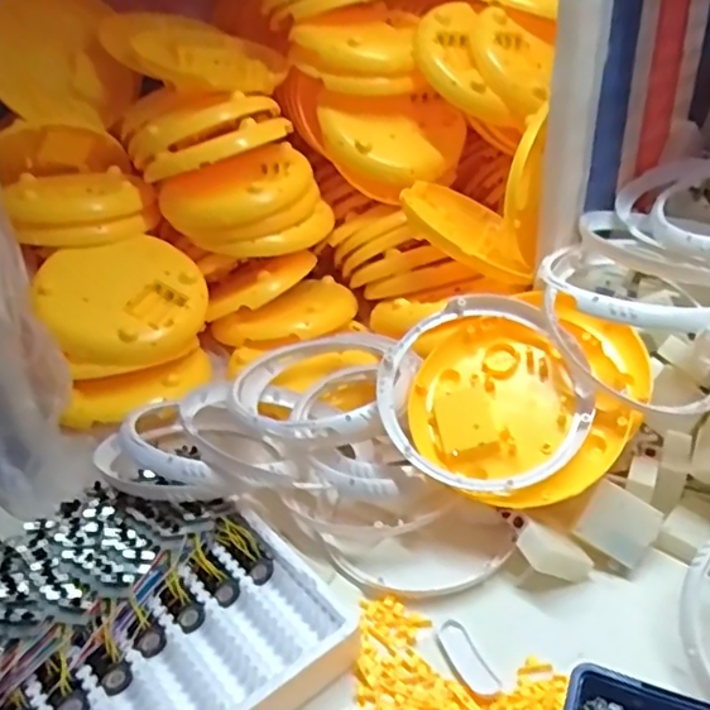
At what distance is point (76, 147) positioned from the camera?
34.67 inches

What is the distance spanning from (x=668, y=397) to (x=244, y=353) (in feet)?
1.500

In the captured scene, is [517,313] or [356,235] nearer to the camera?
[517,313]

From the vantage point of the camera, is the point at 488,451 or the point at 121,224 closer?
the point at 488,451

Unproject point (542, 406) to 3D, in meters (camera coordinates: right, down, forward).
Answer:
(0.165, 0.045, 0.629)

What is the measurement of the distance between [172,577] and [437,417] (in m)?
0.262

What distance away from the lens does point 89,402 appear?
741mm

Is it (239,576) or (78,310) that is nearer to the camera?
(239,576)

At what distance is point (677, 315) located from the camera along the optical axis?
57.3 centimetres

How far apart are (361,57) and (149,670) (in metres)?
0.651

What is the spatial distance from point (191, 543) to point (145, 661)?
97 mm

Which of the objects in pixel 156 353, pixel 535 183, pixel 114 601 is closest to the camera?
pixel 114 601

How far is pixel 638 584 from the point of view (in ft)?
1.879

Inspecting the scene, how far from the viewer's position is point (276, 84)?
0.857m

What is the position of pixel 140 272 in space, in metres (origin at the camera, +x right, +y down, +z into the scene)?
(-0.238, -0.092, 0.792)

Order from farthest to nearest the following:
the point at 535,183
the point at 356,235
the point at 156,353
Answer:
1. the point at 356,235
2. the point at 156,353
3. the point at 535,183

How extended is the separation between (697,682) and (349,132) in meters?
0.649

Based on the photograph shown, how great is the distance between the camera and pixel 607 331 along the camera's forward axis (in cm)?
66.2

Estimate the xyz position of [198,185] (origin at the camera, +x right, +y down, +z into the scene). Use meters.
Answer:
(-0.174, -0.189, 0.795)

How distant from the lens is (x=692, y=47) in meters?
0.779

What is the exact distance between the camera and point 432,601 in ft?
1.880

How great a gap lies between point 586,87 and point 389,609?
48.4 centimetres

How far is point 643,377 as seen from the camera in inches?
24.87
